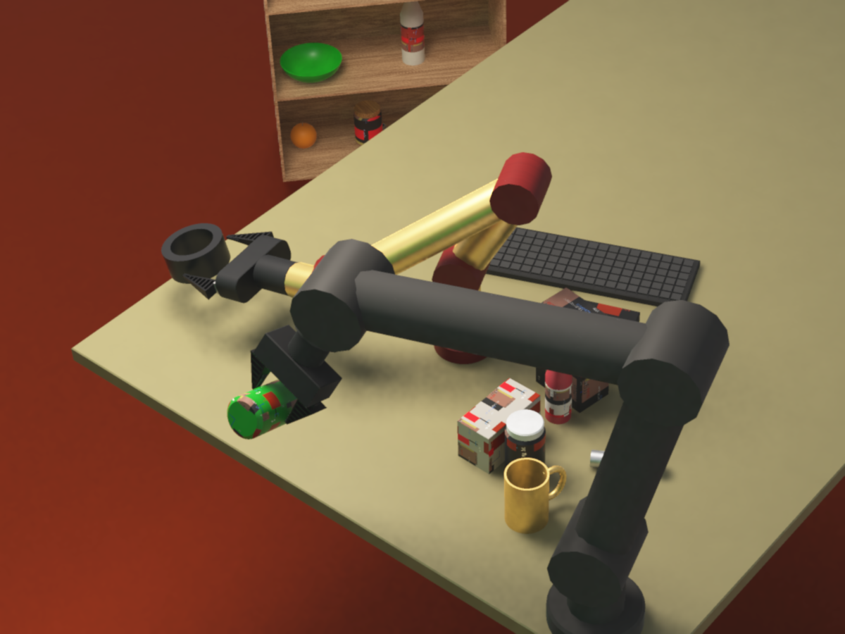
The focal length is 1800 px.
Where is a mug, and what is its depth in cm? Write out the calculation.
Pixel: (529, 494)
Edge pixels: (535, 459), (535, 532)
Size in the image = 532 - 459 = 73 px
Real size ≈ 10.8 cm
Distance = focal length × real size / size in the image = 1800 × 10.8 / 73 = 266.3 cm
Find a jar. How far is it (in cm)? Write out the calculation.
Pixel: (260, 410)
Edge pixels: (230, 424), (293, 395)
Size in the image = √((293 - 230)² + (424 - 395)²) = 69 px
Real size ≈ 10.0 cm
Distance = focal length × real size / size in the image = 1800 × 10.0 / 69 = 260.9 cm
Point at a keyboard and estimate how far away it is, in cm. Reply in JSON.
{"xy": [594, 268], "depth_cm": 312.5}
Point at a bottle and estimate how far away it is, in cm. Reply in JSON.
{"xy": [558, 397], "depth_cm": 282.0}
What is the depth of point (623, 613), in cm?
251.8
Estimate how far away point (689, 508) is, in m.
2.712
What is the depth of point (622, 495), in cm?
231.5
